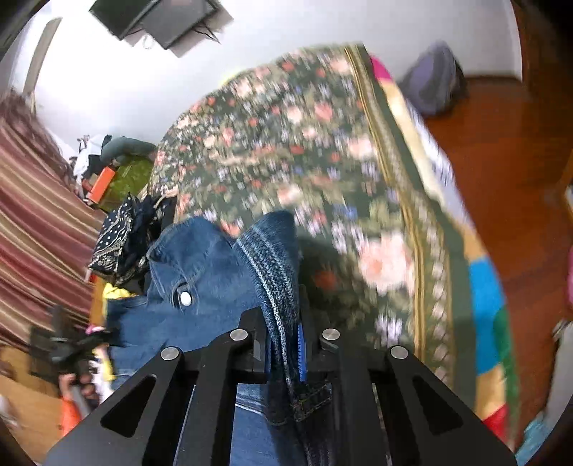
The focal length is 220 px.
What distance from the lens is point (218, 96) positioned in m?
0.545

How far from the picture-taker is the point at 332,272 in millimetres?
186

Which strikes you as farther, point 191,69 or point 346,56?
point 191,69

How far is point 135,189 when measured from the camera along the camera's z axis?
141.0 centimetres

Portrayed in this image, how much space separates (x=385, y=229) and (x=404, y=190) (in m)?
0.091

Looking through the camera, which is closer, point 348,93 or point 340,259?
point 340,259

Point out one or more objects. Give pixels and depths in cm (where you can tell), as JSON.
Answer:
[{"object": "white snap button", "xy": [185, 298], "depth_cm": 28.4}, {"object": "wooden floor", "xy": [519, 179]}]

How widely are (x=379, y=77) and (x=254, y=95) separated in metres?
0.327

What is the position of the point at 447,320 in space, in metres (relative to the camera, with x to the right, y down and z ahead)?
(0.143, 0.070, 0.138)

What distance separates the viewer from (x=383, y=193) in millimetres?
239

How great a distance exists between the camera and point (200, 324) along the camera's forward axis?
0.795 feet

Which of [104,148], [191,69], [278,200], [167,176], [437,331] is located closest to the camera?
[437,331]

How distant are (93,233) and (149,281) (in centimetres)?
166.1

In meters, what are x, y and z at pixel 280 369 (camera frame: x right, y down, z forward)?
(0.000, 0.057, 0.083)

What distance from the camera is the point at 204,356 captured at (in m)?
0.065

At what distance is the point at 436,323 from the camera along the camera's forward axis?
0.461 feet

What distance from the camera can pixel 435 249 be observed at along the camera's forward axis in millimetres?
170

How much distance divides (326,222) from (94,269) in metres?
0.535
